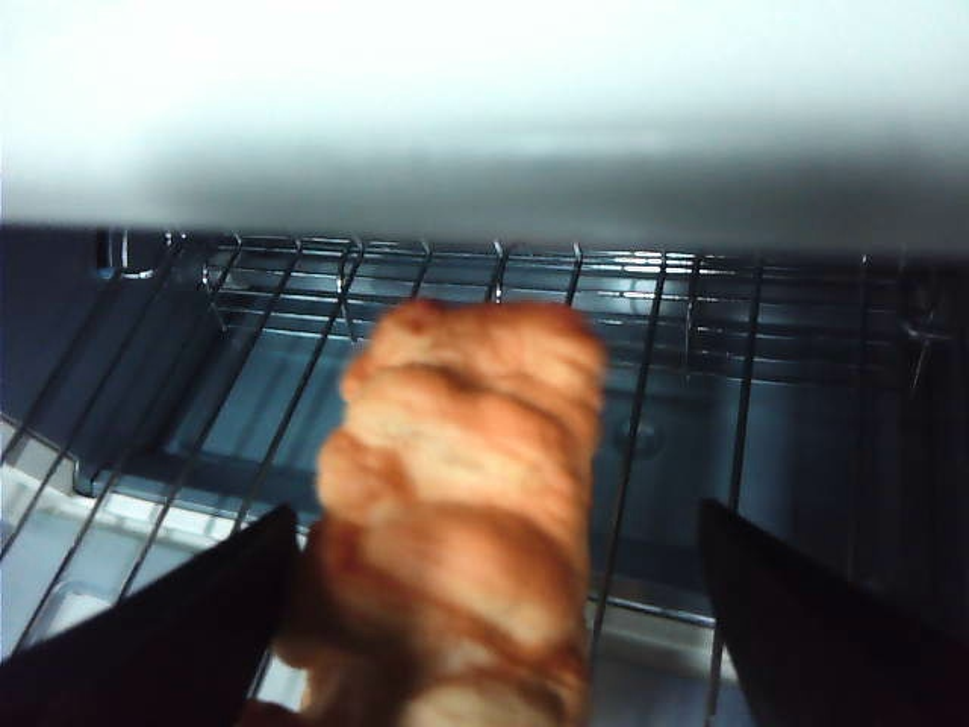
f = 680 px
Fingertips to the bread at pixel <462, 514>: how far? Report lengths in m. 0.012
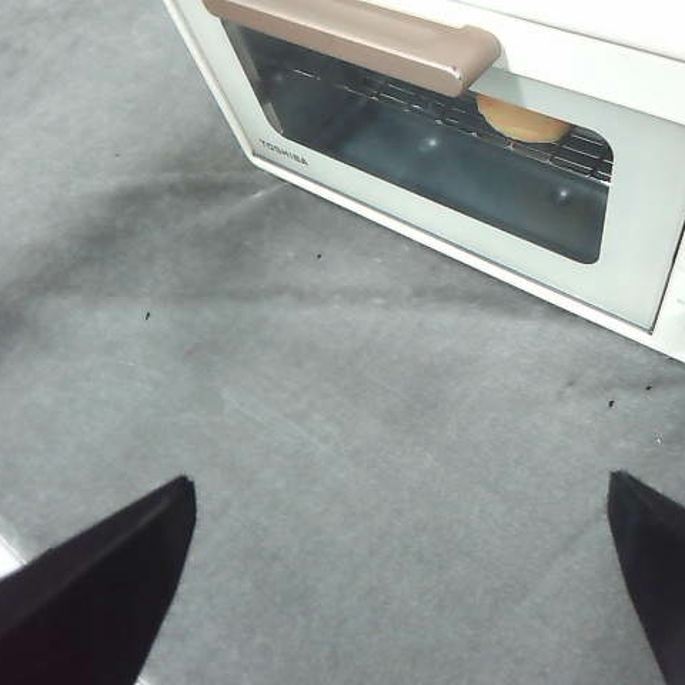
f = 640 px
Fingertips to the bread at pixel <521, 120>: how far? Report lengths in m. 0.242
